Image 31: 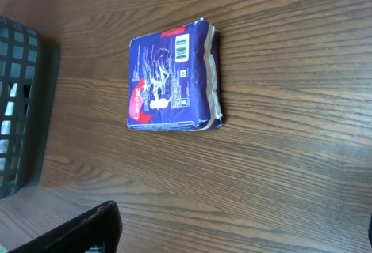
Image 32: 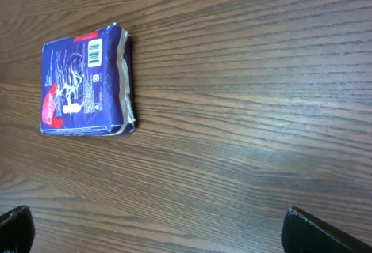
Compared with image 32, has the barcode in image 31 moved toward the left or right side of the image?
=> right
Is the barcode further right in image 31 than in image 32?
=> yes
